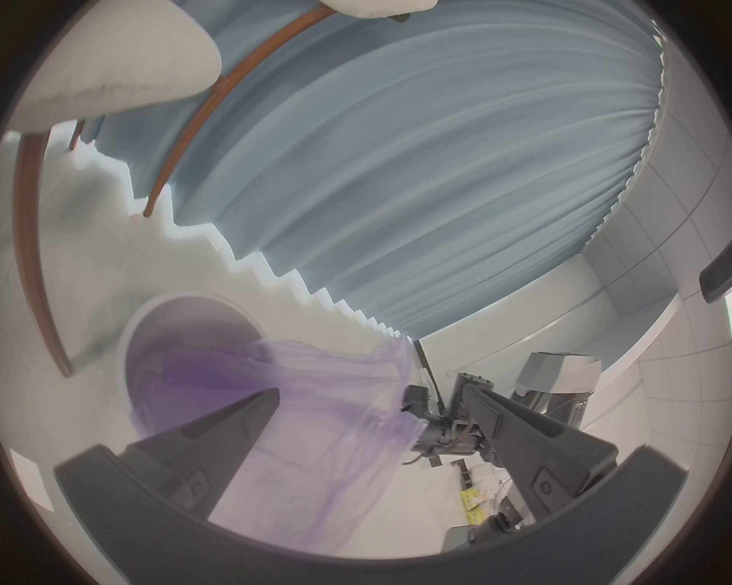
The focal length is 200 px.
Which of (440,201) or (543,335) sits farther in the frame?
(543,335)

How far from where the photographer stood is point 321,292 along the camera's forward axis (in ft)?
3.388

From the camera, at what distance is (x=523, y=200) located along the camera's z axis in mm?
745

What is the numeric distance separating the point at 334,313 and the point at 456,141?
0.928m

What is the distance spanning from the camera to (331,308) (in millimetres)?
1055

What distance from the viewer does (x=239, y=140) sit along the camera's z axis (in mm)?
303

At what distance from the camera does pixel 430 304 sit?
155.4 centimetres

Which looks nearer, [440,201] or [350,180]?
[350,180]

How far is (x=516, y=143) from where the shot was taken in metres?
0.438

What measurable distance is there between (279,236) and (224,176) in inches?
11.64

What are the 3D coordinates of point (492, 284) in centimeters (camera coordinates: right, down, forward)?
(116.2, -8.6, 163.3)

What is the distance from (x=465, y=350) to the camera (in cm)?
232.0

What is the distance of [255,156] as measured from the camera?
0.372 m

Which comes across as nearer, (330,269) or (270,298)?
(270,298)

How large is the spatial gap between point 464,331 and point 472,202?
2104 millimetres

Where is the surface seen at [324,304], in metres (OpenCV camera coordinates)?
(-0.218, 0.052, 1.007)

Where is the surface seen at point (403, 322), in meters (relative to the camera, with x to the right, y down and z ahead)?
(0.330, 0.255, 1.746)

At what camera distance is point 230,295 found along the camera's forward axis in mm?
517

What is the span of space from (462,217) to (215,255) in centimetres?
97.3

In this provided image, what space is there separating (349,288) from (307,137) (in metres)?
0.705

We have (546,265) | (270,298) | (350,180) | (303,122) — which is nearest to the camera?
(303,122)

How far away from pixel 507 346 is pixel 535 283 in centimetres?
91.6

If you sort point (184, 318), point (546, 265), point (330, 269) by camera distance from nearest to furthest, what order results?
1. point (184, 318)
2. point (330, 269)
3. point (546, 265)
